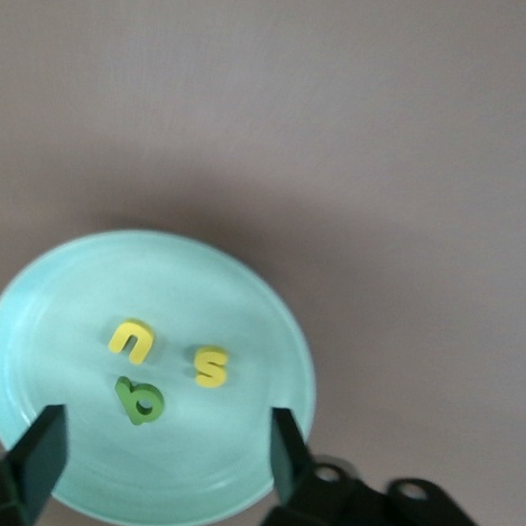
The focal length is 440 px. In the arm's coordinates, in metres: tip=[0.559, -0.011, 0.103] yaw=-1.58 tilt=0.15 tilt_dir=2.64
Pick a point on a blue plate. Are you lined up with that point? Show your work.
Blue plate: at (168, 349)
Where the gripper would land: (192, 325)
Offset right in the image ≈ -0.015 m
Offset up in the image ≈ -0.016 m
Image right, in the arm's axes = (cos(yaw), sin(yaw)) = (cos(-1.58), sin(-1.58)) = (-0.009, -1.000)
Image up, in the arm's axes = (-sin(yaw), cos(yaw)) = (1.000, -0.009)
Move = offset right * image right + offset up * image up = -0.015 * (-0.009, -1.000) + (-0.016) * (1.000, -0.009) = (-0.016, 0.015) m
Target = tip + move = (0.559, -0.011) + (-0.016, 0.015) = (0.543, 0.004) m
Length of the move = sqrt((-0.016)^2 + 0.015^2) = 0.022 m
Lined up (within 0.02 m)? 0.022 >= 0.02, so no
